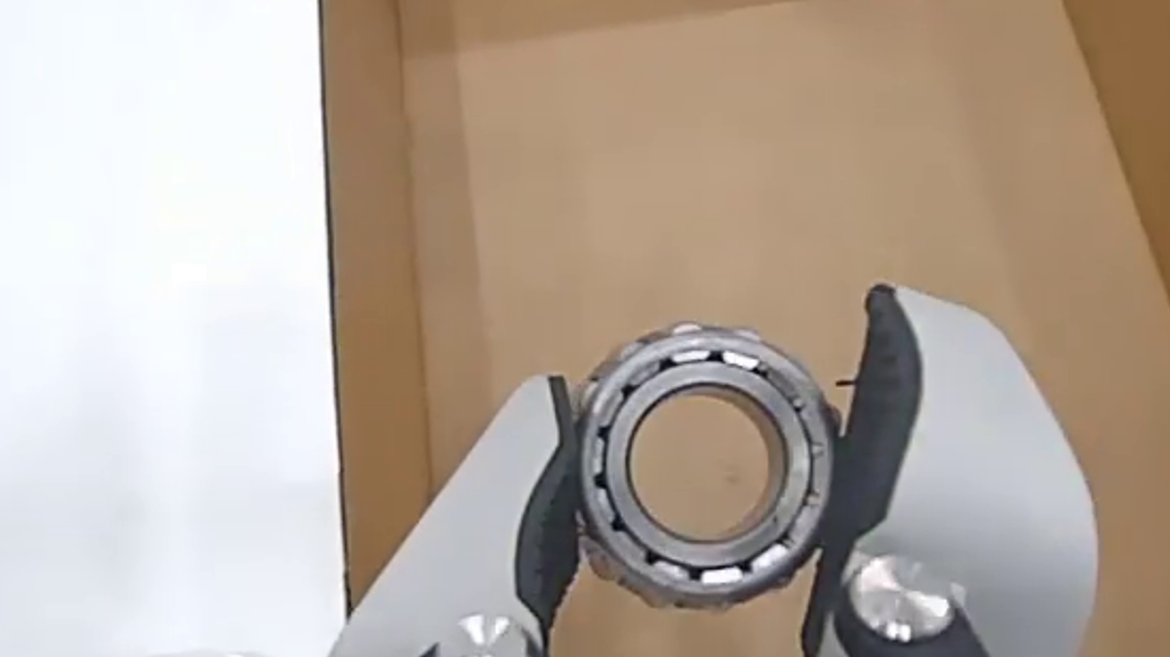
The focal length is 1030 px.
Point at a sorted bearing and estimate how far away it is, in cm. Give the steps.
Pixel: (743, 371)
Endpoints: (706, 326), (706, 607)
Span in pixels = 607 - 326 = 281 px
Actual span ≈ 3.4 cm
Depth = focal length * actual span / span in pixels = 1030 * 3.4 / 281 = 12.5 cm
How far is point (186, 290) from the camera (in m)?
0.286
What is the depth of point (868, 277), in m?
0.273
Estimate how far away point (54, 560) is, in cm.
26.2
